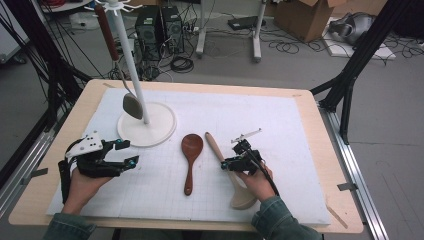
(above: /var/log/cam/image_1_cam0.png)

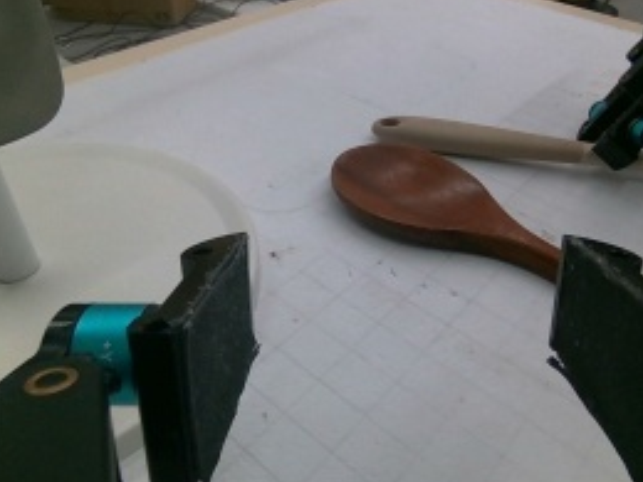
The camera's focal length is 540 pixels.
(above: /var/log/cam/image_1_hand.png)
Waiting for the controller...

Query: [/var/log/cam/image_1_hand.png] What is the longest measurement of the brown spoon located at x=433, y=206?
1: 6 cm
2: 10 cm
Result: 2
